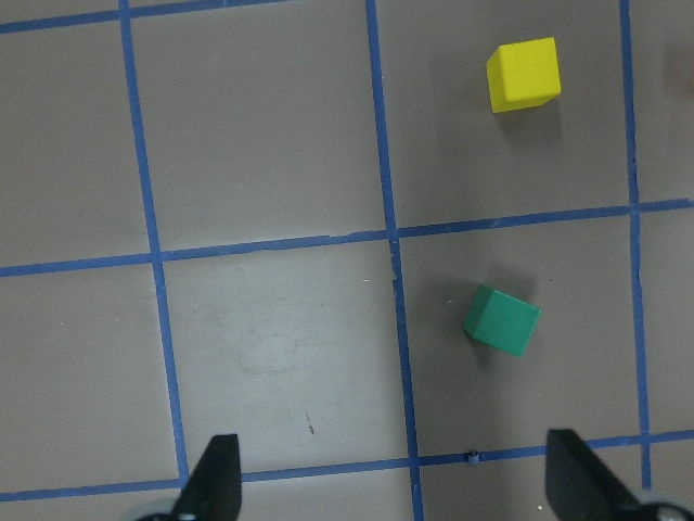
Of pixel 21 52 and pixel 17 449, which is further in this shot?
pixel 17 449

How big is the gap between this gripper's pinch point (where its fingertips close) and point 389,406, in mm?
371

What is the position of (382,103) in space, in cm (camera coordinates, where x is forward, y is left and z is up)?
(49.3, -3.2, 15.5)

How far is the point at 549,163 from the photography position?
1.629ft

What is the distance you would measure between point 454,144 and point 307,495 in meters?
0.390

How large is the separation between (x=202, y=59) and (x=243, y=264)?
0.669ft

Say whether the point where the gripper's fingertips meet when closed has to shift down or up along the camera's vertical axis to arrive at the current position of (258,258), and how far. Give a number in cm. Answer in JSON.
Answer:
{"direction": "up", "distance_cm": 6.1}

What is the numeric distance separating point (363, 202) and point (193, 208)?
0.558 feet

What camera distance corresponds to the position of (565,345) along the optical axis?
0.512 meters

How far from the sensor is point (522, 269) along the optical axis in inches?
19.91

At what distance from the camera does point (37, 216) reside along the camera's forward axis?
50.4cm

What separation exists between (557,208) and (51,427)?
22.24 inches

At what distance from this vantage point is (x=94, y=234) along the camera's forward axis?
50.5 cm

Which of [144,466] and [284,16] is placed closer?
[284,16]

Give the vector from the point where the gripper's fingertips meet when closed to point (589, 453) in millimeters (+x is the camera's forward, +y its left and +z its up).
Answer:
(-32, -49, 9)

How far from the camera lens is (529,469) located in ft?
1.716

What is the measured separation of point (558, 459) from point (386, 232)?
0.377 metres

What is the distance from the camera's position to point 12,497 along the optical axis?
20.83 inches

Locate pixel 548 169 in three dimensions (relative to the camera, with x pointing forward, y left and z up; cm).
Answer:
(49.7, -19.6, 9.2)

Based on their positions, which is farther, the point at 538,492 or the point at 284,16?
the point at 538,492

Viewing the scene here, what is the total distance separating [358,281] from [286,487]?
230mm

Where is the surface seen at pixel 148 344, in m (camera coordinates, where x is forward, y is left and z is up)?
(0.514, 0.206, -0.084)

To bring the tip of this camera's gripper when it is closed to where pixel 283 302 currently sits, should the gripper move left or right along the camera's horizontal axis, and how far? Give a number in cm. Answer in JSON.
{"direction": "left", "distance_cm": 8.0}

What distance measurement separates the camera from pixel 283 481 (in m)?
0.526

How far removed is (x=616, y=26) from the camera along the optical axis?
1.592ft
